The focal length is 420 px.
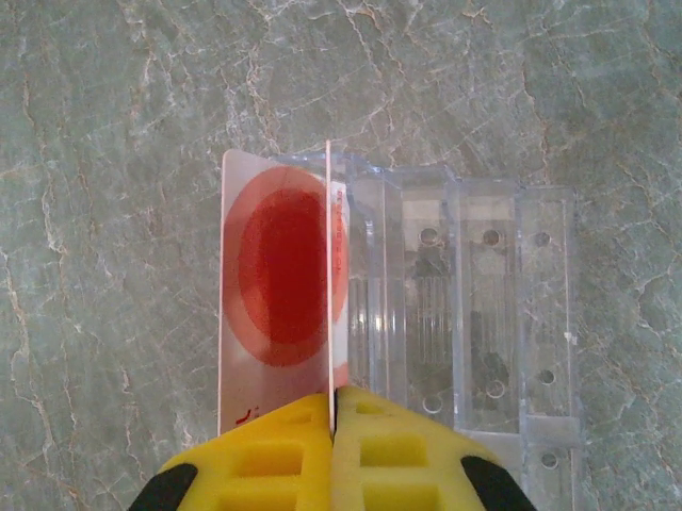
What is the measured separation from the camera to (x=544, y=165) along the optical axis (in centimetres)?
18.8

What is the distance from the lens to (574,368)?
0.183 meters

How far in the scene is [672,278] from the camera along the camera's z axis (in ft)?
0.576

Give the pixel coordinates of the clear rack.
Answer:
[480, 319]

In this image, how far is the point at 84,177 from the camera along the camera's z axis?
0.805 feet

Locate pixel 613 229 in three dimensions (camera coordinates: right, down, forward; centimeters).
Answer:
(12.1, -1.2, 18.1)

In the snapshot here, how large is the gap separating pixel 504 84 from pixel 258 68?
0.124 metres

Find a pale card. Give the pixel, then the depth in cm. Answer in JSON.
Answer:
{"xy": [279, 287], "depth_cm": 10.6}

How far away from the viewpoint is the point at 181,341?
0.748 ft

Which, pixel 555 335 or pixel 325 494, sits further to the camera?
pixel 555 335

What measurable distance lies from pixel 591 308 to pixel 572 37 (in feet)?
0.398

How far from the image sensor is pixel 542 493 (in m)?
0.184

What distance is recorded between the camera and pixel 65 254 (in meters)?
0.247

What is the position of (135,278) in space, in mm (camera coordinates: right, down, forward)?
(-113, 12, 236)

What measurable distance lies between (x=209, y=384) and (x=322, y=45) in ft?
0.615

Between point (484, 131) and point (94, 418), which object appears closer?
point (484, 131)

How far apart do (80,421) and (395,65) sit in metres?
0.263

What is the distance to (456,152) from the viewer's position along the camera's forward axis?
0.197 m

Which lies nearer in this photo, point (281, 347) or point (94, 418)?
point (281, 347)
